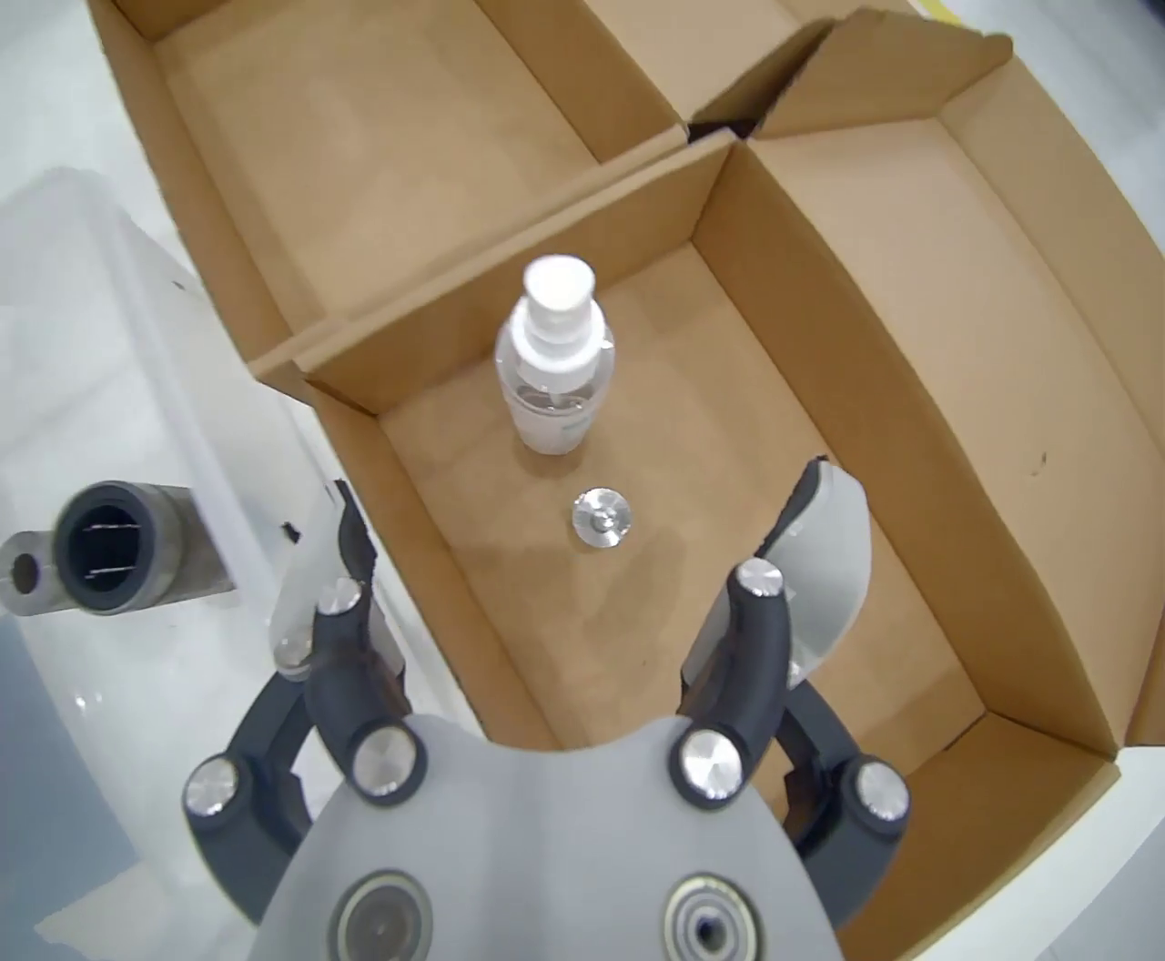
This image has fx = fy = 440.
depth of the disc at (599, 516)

220mm

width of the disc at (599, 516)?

31mm

